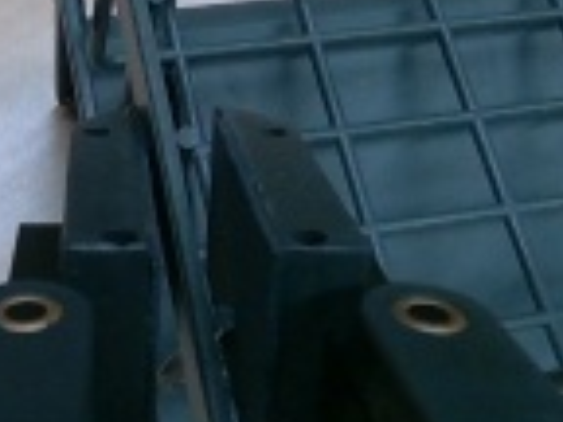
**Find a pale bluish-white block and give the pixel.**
I can't see the pale bluish-white block here.

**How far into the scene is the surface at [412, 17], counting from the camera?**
Measured from the camera, the surface at [412, 17] is 223 mm away.

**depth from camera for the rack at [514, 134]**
Along the camera's viewing axis, the rack at [514, 134] is 216 mm out.

